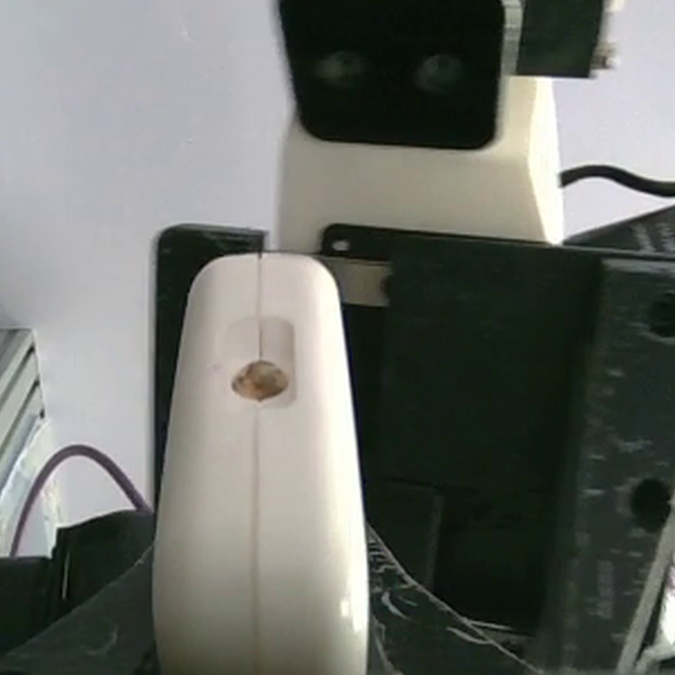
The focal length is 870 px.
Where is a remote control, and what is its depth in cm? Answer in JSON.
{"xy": [258, 535], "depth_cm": 6.8}
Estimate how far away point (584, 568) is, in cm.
14.6
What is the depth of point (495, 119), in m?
0.168
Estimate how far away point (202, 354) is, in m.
0.084
